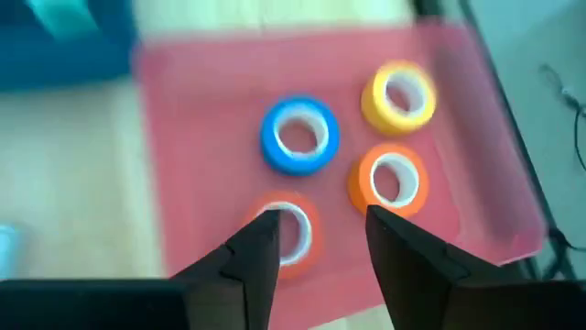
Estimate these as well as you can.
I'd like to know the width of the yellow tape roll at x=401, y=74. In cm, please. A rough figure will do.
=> That'd be about 7 centimeters.
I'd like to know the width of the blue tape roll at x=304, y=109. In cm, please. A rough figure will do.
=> That'd be about 6 centimeters.
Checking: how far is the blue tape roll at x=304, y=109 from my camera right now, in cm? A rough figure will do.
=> The camera is 23 centimeters from the blue tape roll at x=304, y=109.
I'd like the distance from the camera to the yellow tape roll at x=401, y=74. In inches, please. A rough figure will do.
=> The depth is 10 inches.
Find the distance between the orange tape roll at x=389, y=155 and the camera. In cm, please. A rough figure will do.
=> Roughly 24 centimeters.
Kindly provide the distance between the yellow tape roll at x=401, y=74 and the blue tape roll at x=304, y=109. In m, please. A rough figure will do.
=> It's about 0.09 meters.
